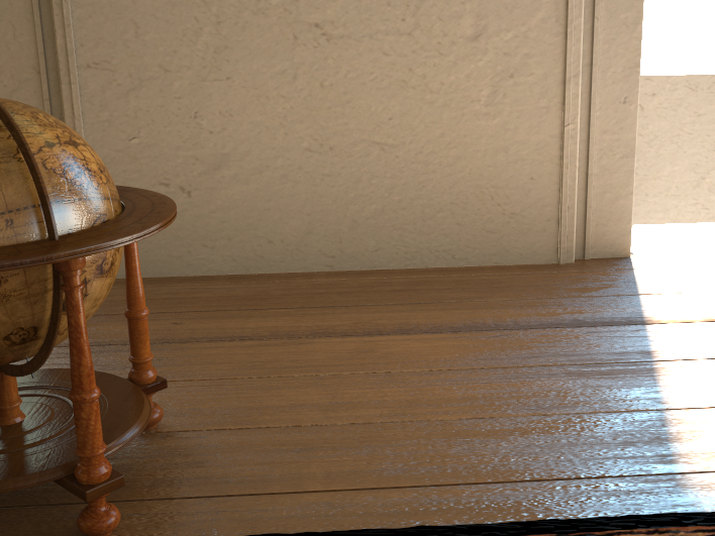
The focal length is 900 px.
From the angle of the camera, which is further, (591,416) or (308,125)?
(308,125)

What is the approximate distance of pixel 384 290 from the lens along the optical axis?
5.42 meters

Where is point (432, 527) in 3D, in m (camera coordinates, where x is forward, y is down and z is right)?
(2.90, 0.83, 0.24)

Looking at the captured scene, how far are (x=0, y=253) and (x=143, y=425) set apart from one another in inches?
36.5

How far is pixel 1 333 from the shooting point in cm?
282

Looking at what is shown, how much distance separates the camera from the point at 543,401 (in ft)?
12.6

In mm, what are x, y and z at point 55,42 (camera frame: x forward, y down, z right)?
(5498, -1372, -1838)

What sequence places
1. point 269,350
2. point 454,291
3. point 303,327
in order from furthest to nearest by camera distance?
point 454,291 → point 303,327 → point 269,350

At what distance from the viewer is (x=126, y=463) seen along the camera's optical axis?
343 cm

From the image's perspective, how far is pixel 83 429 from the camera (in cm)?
284

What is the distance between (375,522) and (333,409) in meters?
0.91

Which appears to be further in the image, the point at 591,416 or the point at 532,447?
the point at 591,416

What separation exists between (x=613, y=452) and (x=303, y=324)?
2.00 m

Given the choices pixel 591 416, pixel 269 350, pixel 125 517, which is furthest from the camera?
pixel 269 350

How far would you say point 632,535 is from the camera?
9.21 feet

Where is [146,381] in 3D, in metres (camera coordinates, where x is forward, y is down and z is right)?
(3.63, 0.45, -0.84)

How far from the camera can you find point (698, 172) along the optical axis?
22.2 ft

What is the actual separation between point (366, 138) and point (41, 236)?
3.12 m

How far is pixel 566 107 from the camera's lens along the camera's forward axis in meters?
5.59

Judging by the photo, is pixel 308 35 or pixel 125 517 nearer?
pixel 125 517

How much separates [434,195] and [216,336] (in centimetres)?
179

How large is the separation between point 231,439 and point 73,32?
3007 mm

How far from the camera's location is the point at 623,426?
359 centimetres
